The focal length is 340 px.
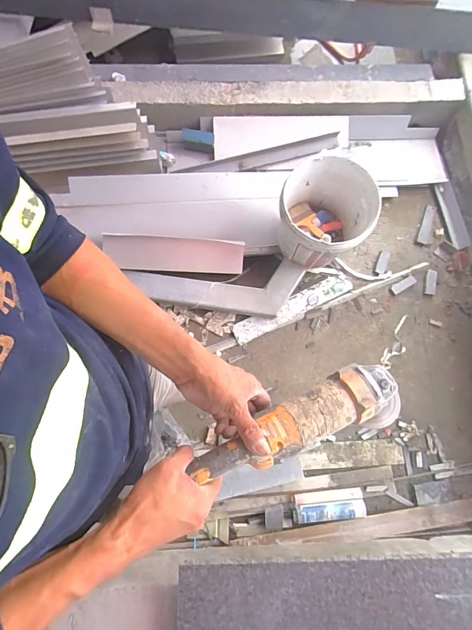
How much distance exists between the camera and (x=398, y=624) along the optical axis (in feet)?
1.670

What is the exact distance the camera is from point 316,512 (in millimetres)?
1225

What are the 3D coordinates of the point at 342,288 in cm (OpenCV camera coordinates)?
(47.2, -11.9, 152.1)

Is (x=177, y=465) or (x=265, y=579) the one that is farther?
(x=265, y=579)

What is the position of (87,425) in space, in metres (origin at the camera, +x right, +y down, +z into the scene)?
(-0.129, 0.096, 0.299)

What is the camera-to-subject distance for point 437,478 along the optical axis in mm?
1324

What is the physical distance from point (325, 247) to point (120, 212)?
2.803 feet

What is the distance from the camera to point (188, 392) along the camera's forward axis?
422 mm

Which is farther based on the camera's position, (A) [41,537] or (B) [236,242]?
(B) [236,242]

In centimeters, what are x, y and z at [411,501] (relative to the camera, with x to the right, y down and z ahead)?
(65.8, 69.9, 129.0)

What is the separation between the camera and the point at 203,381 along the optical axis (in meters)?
0.402

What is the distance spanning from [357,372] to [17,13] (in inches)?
85.98

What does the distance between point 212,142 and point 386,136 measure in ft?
2.759

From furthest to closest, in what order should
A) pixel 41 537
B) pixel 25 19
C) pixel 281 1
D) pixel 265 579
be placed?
pixel 25 19 → pixel 281 1 → pixel 265 579 → pixel 41 537

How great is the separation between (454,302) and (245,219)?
3.259ft

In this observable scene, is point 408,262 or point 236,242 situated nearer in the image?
point 236,242

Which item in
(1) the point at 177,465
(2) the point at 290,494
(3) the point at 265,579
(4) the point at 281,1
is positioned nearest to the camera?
(1) the point at 177,465

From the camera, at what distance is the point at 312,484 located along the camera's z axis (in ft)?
4.246

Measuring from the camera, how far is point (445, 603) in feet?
1.698

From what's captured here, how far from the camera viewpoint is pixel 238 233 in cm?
147.2

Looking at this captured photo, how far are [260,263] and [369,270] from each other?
49.8 centimetres

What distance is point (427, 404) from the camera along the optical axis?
1.442m

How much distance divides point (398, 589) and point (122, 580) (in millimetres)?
430
